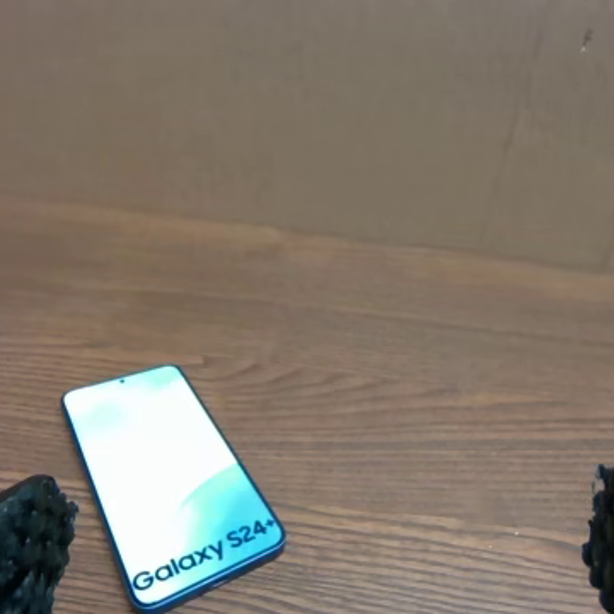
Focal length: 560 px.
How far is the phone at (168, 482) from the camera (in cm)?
27.8
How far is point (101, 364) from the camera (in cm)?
38.1
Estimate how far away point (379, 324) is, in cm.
47.0
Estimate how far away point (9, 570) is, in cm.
8.1
